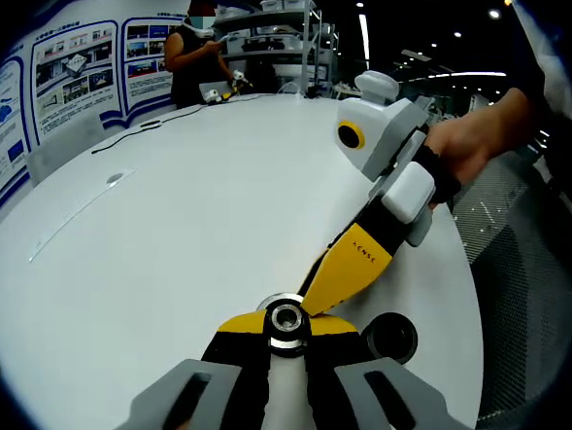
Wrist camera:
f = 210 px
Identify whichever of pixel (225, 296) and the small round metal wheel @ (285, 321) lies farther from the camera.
It would be pixel (225, 296).
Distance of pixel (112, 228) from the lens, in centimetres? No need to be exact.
Close to 20 centimetres.
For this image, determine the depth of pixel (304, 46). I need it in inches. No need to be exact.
It's 61 inches away.
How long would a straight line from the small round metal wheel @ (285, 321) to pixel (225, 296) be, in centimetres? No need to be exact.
approx 5 centimetres
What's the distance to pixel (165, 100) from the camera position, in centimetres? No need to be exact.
Somewhere near 179 centimetres.
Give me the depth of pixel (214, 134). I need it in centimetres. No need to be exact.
Somewhere near 49 centimetres.
